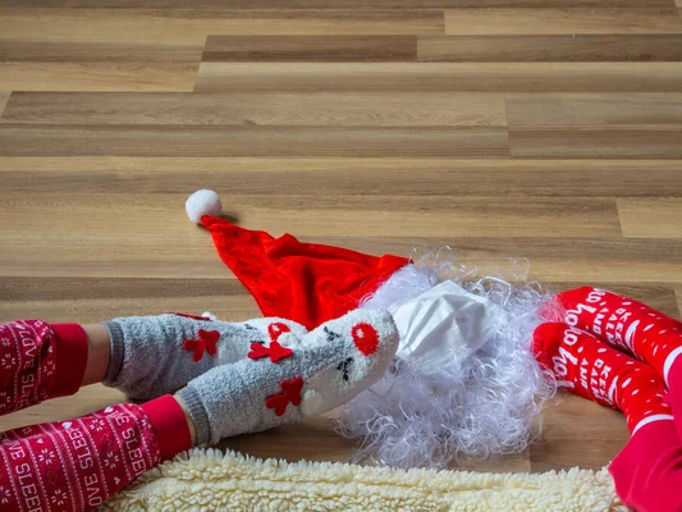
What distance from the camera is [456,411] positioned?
1216mm

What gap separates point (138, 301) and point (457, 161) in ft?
1.95

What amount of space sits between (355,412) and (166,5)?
117 cm

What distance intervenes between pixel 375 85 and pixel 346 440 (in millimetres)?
812

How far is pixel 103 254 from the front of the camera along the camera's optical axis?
1.49m

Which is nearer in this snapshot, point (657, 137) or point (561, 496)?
point (561, 496)

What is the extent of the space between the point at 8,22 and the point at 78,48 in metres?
0.20

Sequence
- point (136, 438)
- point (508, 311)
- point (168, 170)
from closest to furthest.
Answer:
point (136, 438) < point (508, 311) < point (168, 170)

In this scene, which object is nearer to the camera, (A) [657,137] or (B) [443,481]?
(B) [443,481]

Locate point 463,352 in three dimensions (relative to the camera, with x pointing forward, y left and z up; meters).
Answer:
(1.25, -0.16, -0.13)

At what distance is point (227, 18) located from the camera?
1.99 meters

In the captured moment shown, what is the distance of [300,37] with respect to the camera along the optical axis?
1.93m

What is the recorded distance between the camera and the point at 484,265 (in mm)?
1434

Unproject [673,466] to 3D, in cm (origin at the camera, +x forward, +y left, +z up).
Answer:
(104, -37, -23)

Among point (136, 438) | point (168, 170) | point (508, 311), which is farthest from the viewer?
point (168, 170)

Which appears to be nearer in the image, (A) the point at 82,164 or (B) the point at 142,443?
(B) the point at 142,443

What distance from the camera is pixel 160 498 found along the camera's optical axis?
1086 millimetres

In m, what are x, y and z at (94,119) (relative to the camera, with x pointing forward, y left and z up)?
(1.75, 0.46, 0.25)

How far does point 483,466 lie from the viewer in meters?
1.18

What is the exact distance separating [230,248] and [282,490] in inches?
18.4

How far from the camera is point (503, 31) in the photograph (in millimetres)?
1911

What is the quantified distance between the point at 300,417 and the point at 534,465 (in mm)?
299

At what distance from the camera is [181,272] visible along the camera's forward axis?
145 centimetres
